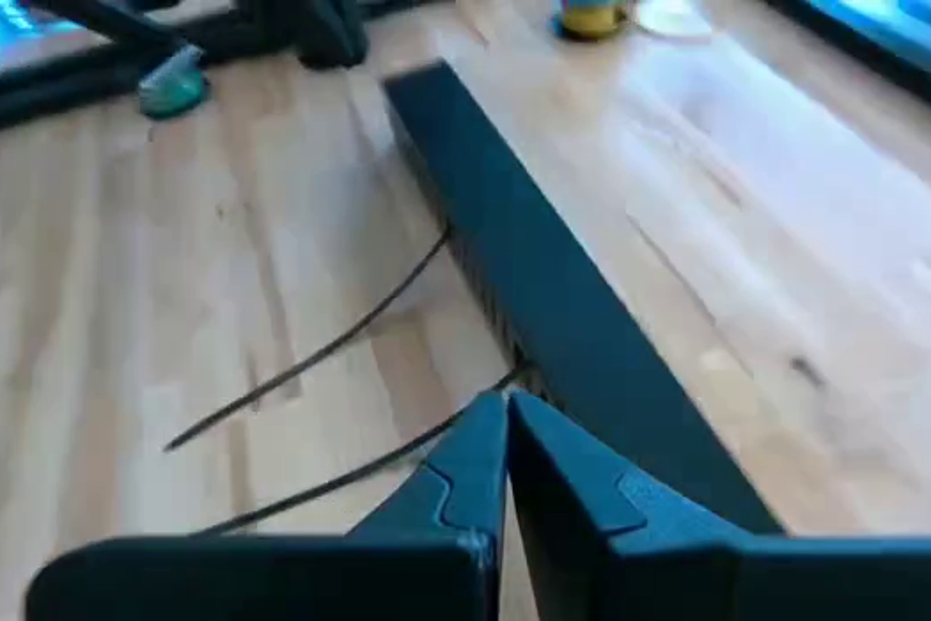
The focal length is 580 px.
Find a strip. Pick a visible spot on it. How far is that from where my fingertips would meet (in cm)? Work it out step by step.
Where the fingertips would meet: at (512, 418), depth: about 10.9 cm
Strip: at (545, 282), depth: about 27.3 cm
Forward = object depth - fingertip depth = 27.3 - 10.9 = 16.4 cm
Right of the fingertips: about 3.1 cm
Down from the fingertips: about -3.6 cm
Straight-line distance = sqrt(forward^2 + right^2 + down^2) = sqrt(16.4^2 + 3.1^2 + (-3.6)^2) = 17.1 cm
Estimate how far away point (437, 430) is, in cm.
28.7
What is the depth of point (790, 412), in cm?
26.9
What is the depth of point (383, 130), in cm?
44.3
